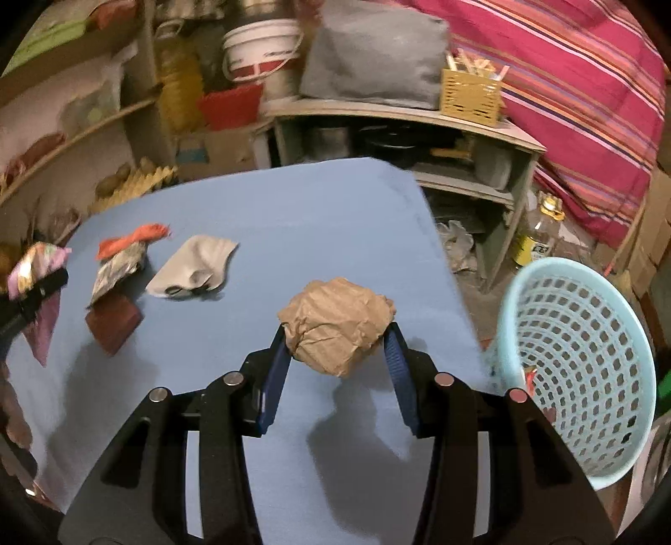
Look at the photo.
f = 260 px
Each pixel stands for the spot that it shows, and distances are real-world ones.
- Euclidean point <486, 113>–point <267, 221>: 59 cm
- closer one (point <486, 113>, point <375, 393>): point <375, 393>
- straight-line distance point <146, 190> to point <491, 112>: 98 cm
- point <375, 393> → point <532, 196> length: 121 cm
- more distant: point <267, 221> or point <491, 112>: point <491, 112>
